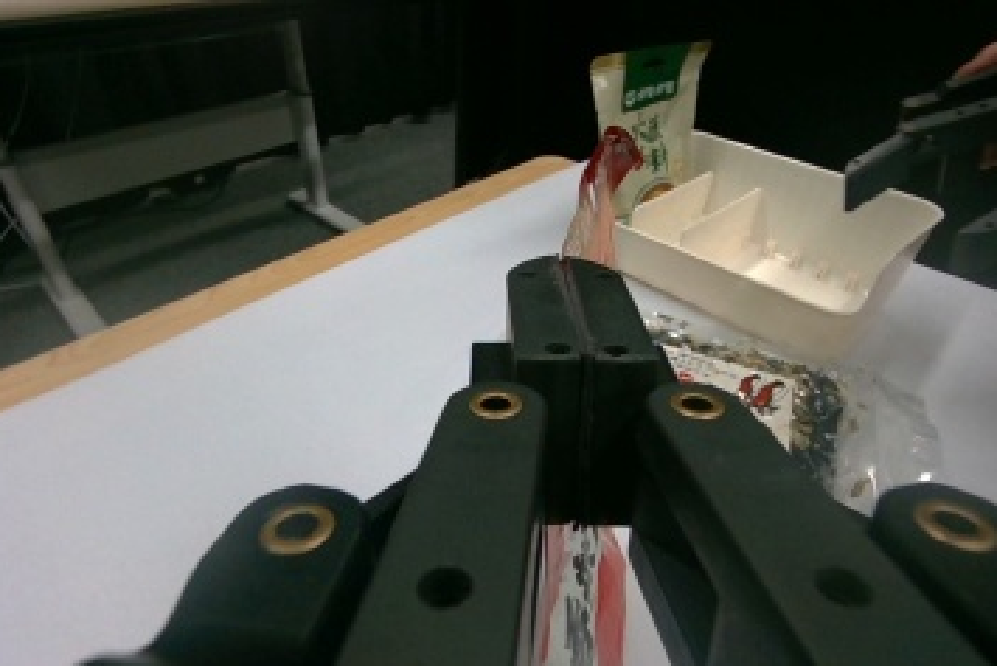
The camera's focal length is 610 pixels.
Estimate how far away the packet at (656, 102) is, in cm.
53.9
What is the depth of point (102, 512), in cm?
32.5
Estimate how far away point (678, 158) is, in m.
0.563
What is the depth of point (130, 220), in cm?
196.7
